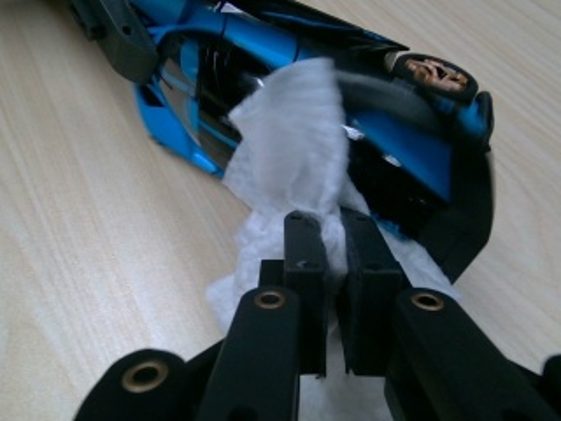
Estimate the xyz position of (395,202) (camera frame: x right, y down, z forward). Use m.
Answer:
(0.029, -0.002, 0.095)

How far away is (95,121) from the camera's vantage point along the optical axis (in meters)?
0.178

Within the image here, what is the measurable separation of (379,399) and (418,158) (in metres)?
0.057

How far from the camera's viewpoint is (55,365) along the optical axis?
0.122 m

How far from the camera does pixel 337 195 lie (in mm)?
96

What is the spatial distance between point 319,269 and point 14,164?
15.6 cm

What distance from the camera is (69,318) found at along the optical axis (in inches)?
5.12

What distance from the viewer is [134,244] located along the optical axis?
0.144 meters

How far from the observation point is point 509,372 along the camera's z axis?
5.0cm

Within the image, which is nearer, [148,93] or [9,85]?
[148,93]

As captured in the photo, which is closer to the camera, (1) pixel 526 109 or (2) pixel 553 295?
(2) pixel 553 295

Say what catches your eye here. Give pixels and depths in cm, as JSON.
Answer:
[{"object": "white wipe", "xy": [293, 158], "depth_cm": 9.7}]

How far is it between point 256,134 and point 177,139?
66mm

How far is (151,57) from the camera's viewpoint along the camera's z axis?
0.441 ft

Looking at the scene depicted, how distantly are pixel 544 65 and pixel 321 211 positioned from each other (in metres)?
0.172

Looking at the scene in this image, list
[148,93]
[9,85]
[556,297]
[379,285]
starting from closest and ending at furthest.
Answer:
[379,285] → [556,297] → [148,93] → [9,85]

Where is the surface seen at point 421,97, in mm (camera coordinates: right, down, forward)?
(32, -26, 87)

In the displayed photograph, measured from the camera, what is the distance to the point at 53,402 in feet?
0.382
